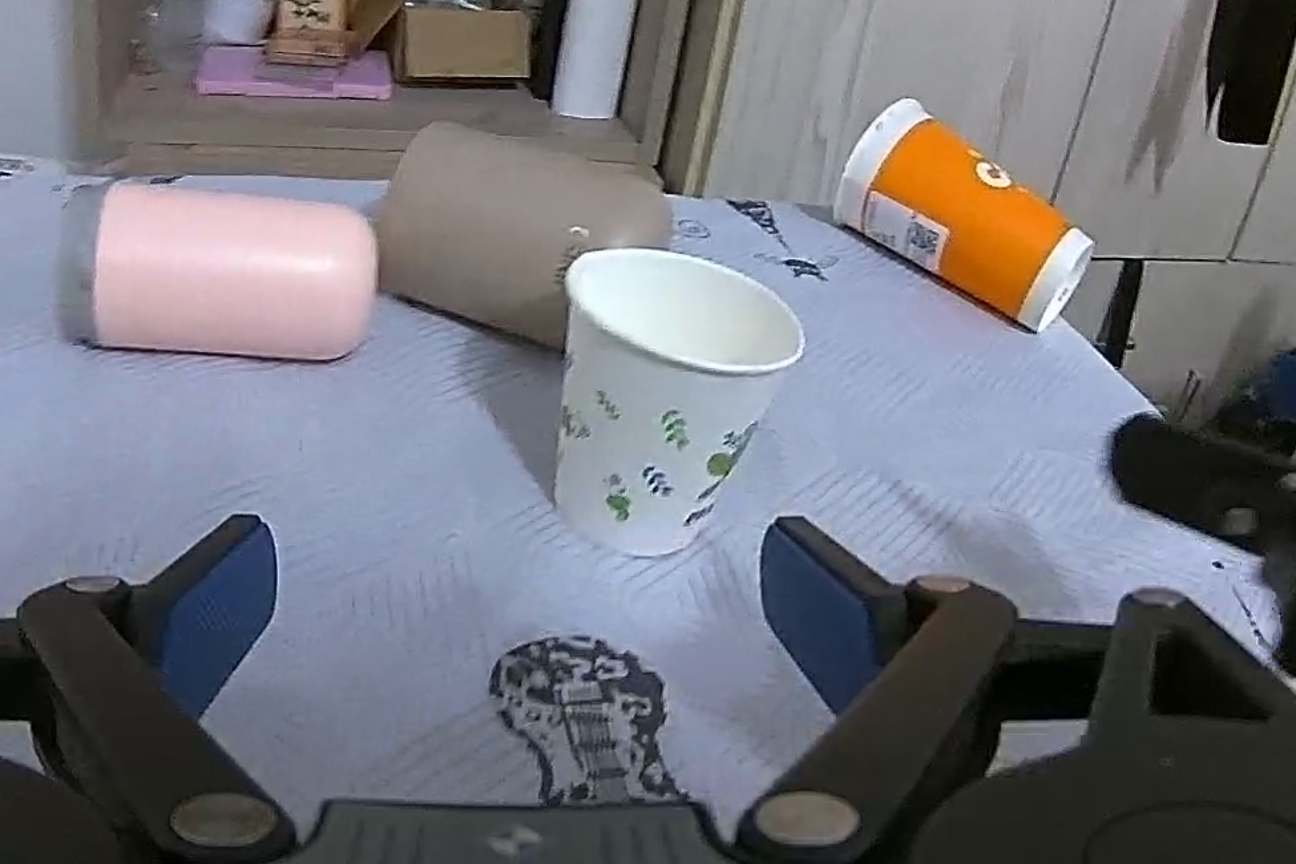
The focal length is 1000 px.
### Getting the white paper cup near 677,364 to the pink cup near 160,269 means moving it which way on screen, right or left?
left

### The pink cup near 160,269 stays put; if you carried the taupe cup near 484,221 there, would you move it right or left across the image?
left

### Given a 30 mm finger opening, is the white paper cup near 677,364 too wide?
yep

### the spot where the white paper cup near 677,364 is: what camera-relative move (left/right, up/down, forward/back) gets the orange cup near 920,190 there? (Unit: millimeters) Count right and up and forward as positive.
-174, -77, -228

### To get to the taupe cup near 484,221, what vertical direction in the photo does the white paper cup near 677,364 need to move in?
up

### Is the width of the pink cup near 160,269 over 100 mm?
nope

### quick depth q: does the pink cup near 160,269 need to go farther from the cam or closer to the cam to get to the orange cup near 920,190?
farther

